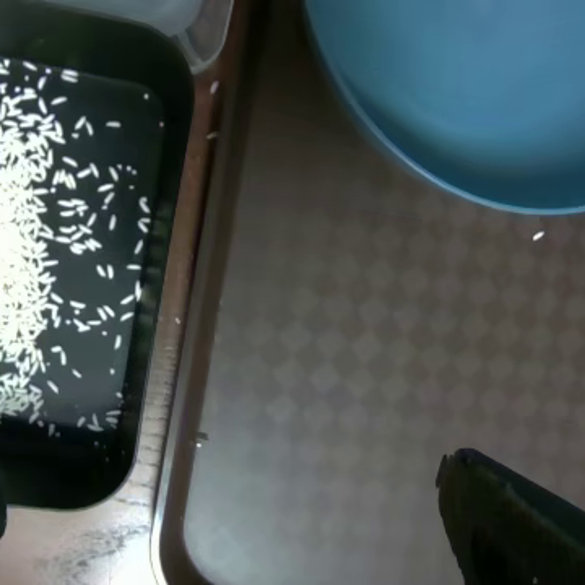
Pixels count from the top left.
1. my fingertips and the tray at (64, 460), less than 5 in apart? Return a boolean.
false
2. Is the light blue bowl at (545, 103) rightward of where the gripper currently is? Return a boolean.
true
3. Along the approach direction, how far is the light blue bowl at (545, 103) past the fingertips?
about 0.195 m
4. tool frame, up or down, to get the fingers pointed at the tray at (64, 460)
down
